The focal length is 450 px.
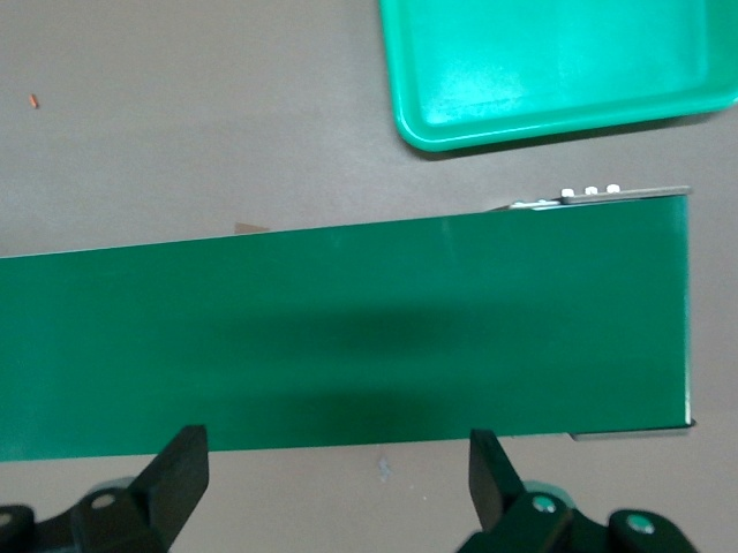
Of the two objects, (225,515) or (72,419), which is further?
(225,515)

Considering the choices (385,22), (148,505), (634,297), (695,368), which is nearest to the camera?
(148,505)

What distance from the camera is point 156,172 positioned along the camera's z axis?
14.39 inches

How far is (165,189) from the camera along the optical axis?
0.37 metres

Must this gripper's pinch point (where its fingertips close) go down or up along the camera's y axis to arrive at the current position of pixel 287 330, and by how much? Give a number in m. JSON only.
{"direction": "up", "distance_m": 0.025}

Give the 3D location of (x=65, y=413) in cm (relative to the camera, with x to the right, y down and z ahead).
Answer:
(-22.0, 9.6, 31.6)

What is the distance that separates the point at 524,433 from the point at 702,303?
0.18 meters

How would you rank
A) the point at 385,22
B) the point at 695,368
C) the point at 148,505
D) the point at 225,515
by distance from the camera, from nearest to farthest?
the point at 148,505 → the point at 385,22 → the point at 695,368 → the point at 225,515

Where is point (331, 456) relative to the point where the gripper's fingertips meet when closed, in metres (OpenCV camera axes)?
(-0.024, 0.093, 0.217)

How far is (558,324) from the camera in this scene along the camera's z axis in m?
0.28

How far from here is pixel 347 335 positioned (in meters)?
0.29

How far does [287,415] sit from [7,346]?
0.21 meters

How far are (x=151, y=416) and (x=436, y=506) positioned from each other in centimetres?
24.1

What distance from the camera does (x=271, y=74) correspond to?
350 mm

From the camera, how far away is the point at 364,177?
0.35 m

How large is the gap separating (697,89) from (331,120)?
0.891 ft

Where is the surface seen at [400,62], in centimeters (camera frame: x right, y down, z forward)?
(2.1, -15.5, 31.9)

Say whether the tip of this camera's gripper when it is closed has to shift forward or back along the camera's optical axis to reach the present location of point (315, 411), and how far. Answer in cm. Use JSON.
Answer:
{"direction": "forward", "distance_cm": 13.9}

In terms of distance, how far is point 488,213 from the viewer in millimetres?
281

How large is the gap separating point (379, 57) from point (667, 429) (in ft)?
1.09

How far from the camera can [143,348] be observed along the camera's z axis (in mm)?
307

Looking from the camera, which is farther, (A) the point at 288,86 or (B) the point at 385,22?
(A) the point at 288,86

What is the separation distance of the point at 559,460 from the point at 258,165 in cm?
34.5

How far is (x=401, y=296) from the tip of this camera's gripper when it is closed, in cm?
13.8

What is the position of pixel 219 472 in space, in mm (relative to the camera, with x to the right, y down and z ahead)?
(-134, 171, 389)

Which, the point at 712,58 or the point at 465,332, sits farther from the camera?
the point at 712,58

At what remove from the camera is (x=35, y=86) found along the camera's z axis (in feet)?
1.20
